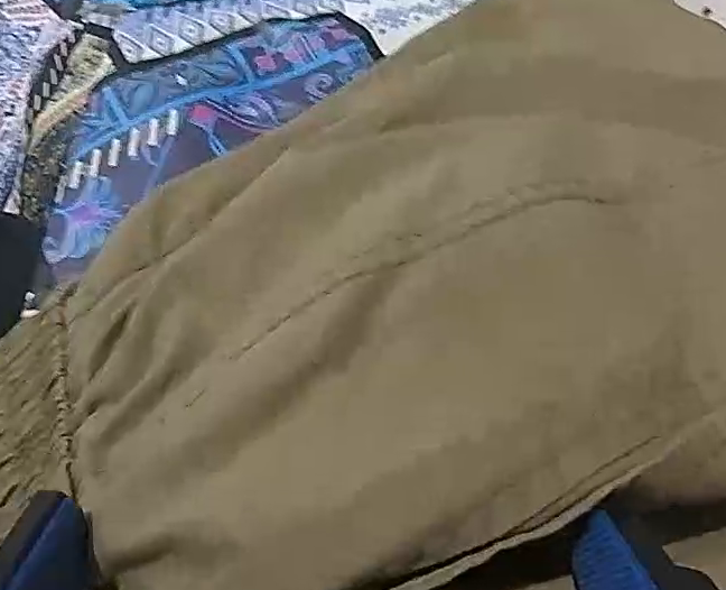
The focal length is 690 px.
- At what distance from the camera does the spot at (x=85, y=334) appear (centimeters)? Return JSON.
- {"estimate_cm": 17.7}
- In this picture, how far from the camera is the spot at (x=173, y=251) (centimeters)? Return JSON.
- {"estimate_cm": 18.8}
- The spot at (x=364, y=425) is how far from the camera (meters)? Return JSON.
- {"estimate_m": 0.124}
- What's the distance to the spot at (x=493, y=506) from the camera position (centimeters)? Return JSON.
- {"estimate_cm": 11.6}
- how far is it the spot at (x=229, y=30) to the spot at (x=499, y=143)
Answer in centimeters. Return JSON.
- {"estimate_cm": 22.0}
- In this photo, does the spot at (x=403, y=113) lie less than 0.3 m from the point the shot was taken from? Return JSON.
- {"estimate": true}
